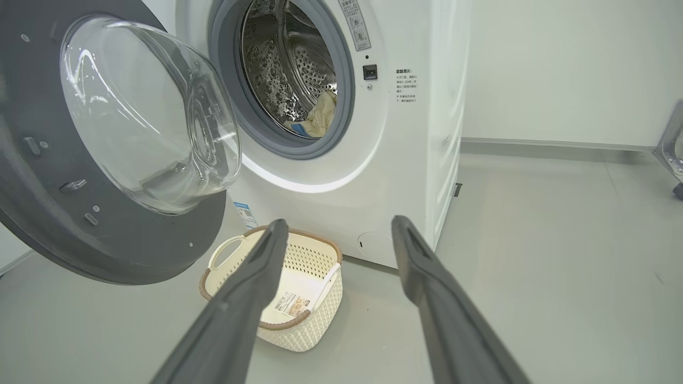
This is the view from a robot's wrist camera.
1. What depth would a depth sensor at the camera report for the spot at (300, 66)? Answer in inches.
About 29.7 in.
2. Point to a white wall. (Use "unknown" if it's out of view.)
(560, 69)
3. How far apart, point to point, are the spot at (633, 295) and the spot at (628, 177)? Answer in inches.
About 19.6 in.
